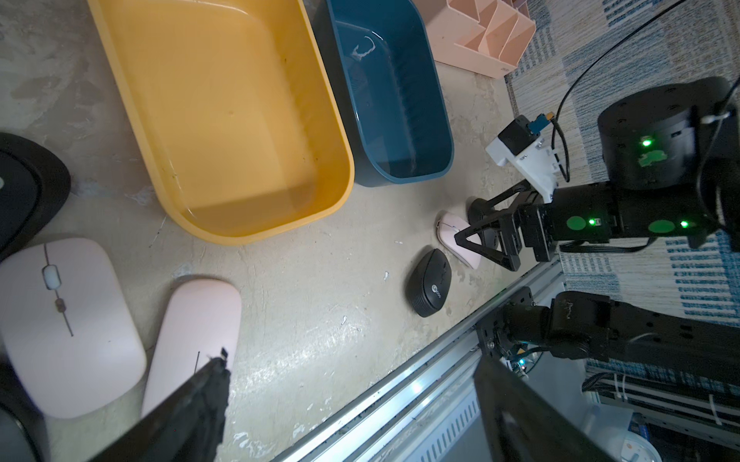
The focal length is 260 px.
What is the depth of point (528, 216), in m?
0.29
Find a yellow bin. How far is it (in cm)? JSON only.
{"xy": [219, 72], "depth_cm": 25.8}
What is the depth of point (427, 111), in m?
0.39
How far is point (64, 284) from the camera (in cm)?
17.6
